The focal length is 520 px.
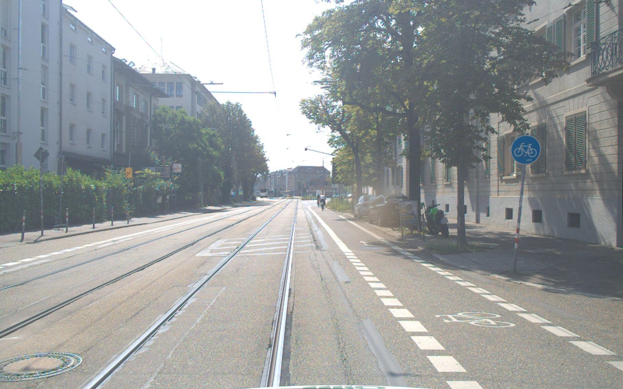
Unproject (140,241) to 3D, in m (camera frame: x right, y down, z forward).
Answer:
(-5.77, 1.56, 17.14)

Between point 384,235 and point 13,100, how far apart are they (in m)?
24.3

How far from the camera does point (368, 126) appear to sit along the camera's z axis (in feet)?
99.7

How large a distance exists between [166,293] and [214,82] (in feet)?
102

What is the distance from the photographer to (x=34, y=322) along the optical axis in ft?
21.4

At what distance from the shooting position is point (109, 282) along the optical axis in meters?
9.23

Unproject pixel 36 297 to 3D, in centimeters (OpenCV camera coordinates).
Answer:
(-416, 150, 777)

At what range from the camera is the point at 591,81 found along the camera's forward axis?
46.8ft

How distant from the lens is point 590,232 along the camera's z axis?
15786 millimetres

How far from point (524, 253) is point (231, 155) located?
225ft

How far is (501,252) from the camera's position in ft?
45.6

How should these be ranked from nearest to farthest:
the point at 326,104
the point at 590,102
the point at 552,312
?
1. the point at 552,312
2. the point at 590,102
3. the point at 326,104

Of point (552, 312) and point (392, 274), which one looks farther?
point (392, 274)

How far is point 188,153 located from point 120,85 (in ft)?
29.3

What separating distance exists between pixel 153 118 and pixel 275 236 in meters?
42.1

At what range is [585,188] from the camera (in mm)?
16092

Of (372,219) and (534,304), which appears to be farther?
(372,219)

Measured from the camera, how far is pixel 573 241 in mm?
16003

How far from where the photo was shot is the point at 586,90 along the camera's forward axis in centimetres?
1600

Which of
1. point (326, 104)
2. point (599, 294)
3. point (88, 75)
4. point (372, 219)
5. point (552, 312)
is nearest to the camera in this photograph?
point (552, 312)

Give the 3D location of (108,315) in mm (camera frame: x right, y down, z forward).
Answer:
(-2687, 1529, 6766)

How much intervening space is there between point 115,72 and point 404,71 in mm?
37993
